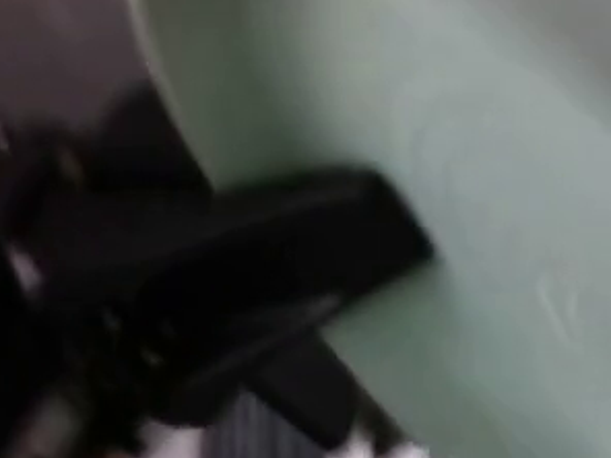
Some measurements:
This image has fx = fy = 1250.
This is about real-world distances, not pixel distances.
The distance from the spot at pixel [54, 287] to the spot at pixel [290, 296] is 0.046 m.
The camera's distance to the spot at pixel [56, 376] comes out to 0.269 m.
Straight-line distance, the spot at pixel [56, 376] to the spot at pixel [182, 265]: 0.043 m.
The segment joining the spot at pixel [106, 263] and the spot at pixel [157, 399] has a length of 0.038 m.
